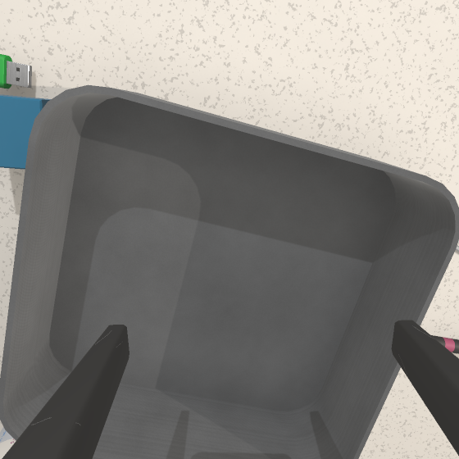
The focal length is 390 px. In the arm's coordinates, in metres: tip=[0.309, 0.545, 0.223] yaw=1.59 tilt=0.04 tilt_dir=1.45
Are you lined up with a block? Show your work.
Block: pixel (16, 128)
Going straight down, the gripper lands at: (231, 213)
Offset right in the picture ≈ -0.112 m
Offset up in the picture ≈ 0.056 m
Picture right, in the arm's axes = (cos(yaw), sin(yaw)) = (cos(1.59), sin(1.59)) = (-0.019, 1.000)
Picture up, in the arm's axes = (-sin(yaw), cos(yaw)) = (-1.000, -0.019)
Move = offset right · picture right + offset up · picture up = -0.112 · (-0.019, 1.000) + 0.056 · (-1.000, -0.019) = (-0.054, -0.113) m
Target = tip + move = (0.309, 0.545) + (-0.054, -0.113) = (0.255, 0.432) m
Distance to move = √((-0.054)² + (-0.113)²) = 0.125 m
Lined up (within 0.02 m)? 0.125 ≥ 0.02, so no
